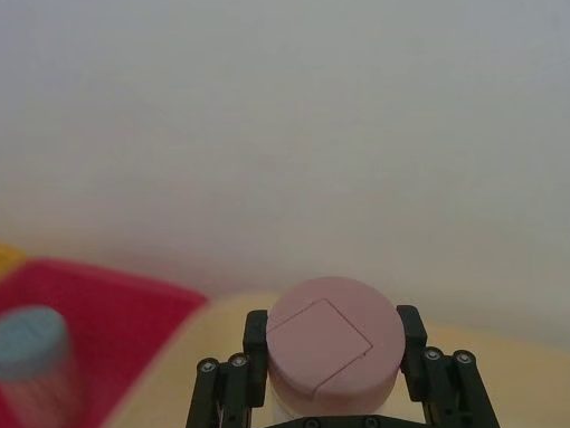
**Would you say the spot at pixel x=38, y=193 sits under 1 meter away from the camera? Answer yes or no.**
Yes

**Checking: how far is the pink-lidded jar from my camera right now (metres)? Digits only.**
0.141

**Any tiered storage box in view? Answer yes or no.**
No

